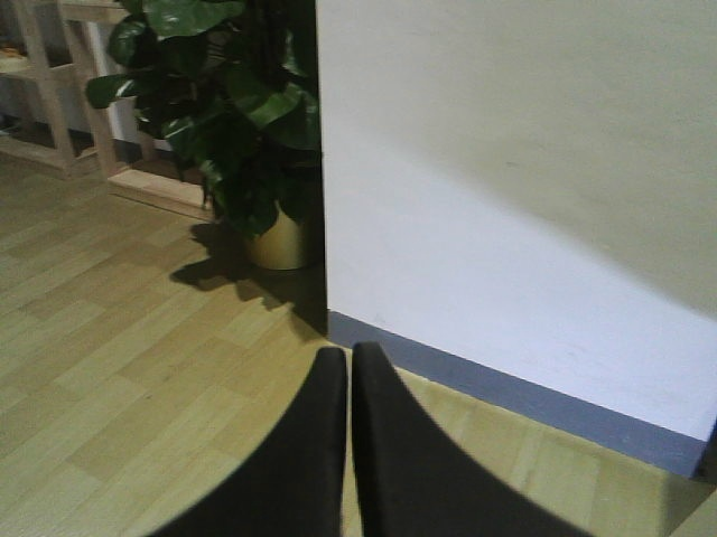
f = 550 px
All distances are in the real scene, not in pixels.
Input: dist the spot at pixel (689, 440) to the spot at pixel (480, 337)?
Output: 0.46 m
Input: dist the spot at pixel (627, 440) to the spot at pixel (324, 66)?
Output: 1.04 m
Input: dist the spot at pixel (59, 458) to the spot at pixel (501, 322)?
Output: 1.02 m
